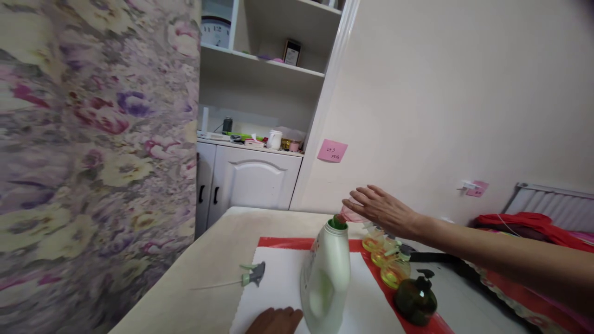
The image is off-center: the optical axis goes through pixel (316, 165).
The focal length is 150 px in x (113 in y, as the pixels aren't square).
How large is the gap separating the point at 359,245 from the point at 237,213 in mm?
599

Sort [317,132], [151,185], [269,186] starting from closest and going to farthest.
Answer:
[151,185], [317,132], [269,186]

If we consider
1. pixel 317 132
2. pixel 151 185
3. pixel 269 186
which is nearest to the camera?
pixel 151 185

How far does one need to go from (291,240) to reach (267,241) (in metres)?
0.09

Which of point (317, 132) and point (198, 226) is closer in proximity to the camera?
point (317, 132)

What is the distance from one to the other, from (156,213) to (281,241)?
0.42 meters

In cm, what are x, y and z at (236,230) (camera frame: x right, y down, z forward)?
(-32.6, 35.2, 61.2)

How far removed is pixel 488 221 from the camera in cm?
106.7

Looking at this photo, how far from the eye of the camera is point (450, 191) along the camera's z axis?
106.5 centimetres

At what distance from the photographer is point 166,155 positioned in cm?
39.4

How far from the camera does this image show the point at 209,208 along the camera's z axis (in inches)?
32.56

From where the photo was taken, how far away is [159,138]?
37.6 centimetres

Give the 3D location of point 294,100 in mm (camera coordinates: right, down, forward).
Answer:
(-170, -647, 1142)

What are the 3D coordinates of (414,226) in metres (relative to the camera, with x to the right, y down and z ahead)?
(0.155, 0.130, 0.240)

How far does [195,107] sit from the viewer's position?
38.4 cm

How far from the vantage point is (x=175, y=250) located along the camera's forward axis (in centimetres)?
49.8

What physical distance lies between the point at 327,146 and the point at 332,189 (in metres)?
0.33

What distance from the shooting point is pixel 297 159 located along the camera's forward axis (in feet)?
2.60

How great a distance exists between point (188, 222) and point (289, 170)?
18.39 inches

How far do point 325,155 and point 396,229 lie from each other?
0.60 metres

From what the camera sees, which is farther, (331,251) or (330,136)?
(330,136)

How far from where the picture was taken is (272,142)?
808 mm

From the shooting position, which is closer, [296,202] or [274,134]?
[274,134]
